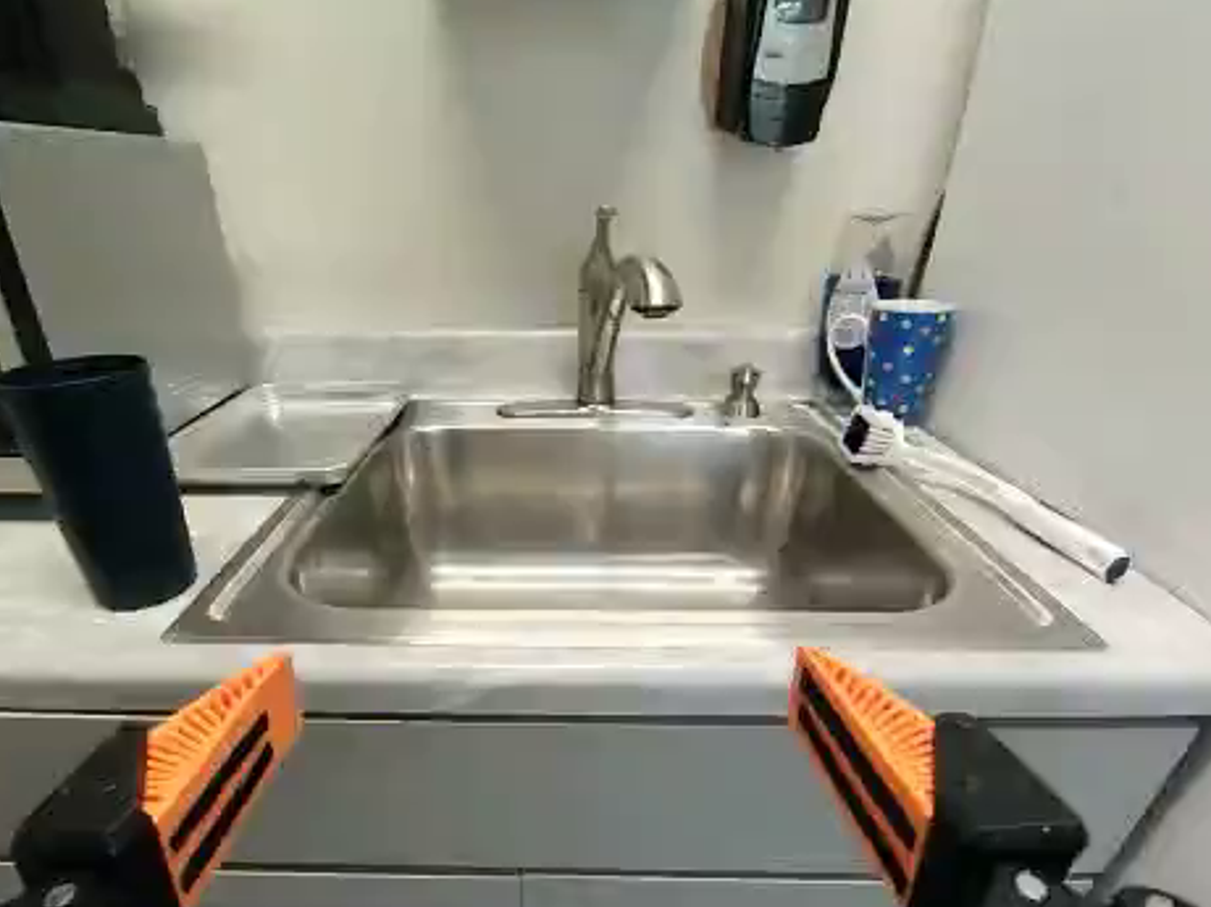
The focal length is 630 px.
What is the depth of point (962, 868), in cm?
11.0
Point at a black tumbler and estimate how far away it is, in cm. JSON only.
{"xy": [103, 479], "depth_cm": 40.8}
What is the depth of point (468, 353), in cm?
89.3
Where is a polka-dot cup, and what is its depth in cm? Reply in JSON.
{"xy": [907, 361], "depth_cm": 73.1}
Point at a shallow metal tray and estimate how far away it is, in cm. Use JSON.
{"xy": [285, 435], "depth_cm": 78.8}
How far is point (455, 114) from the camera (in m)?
0.780
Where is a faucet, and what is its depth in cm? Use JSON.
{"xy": [600, 316], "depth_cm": 76.8}
